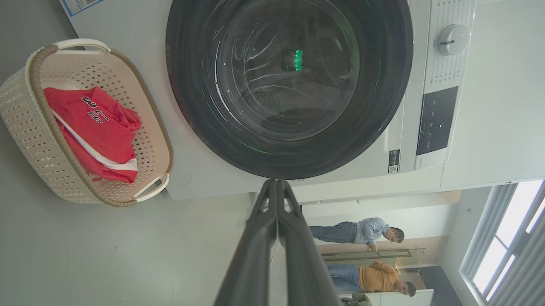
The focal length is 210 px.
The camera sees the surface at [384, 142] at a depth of 49.4 centimetres.
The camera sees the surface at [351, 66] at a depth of 43.5 centimetres.
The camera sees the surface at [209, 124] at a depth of 47.4 centimetres.
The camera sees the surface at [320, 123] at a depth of 47.7 centimetres.
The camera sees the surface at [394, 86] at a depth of 40.5 centimetres.
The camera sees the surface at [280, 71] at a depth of 47.2 centimetres.
